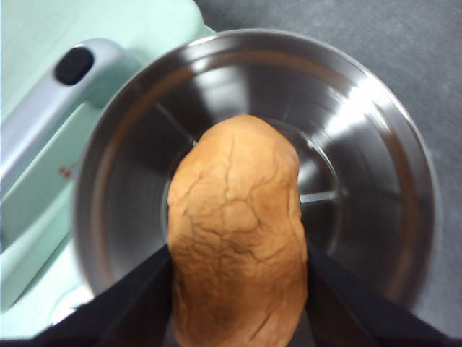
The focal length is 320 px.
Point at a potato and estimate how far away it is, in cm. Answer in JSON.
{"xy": [238, 239], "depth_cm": 10.4}
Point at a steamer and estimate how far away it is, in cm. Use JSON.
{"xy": [361, 116], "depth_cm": 15.1}
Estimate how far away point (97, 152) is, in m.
0.143
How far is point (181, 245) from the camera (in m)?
0.108
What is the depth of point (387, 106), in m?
0.138
